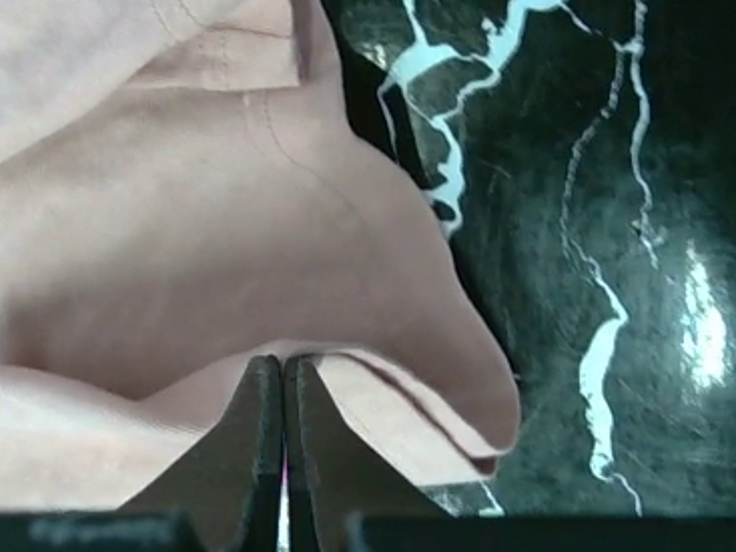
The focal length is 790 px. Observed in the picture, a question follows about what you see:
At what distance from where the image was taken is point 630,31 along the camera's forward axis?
0.516ft

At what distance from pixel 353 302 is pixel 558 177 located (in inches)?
2.41

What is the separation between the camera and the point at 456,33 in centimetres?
16.9

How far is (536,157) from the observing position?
0.18 metres

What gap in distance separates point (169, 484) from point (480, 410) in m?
0.13

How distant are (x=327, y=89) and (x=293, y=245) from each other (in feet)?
0.14

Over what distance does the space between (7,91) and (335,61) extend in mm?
91

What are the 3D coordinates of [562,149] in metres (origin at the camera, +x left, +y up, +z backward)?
(-0.041, 0.027, -0.173)

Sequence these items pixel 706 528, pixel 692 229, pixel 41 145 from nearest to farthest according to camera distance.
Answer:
pixel 706 528
pixel 692 229
pixel 41 145

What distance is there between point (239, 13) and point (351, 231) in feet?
0.20

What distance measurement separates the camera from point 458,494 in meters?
0.23

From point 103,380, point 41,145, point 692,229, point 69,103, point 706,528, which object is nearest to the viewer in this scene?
point 706,528

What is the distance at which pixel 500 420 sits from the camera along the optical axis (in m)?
0.20

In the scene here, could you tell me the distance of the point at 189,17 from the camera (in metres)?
0.17

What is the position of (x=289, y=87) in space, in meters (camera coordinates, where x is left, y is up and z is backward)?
(0.018, 0.043, -0.179)

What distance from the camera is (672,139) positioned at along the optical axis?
164 millimetres

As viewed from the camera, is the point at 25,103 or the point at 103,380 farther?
the point at 103,380

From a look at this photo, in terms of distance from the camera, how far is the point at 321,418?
109mm

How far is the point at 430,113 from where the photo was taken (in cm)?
17.9

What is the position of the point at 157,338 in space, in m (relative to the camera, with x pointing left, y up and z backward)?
(0.065, -0.019, -0.236)

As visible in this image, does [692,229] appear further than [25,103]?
No

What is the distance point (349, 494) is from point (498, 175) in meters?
0.11

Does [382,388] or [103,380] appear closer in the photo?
[382,388]
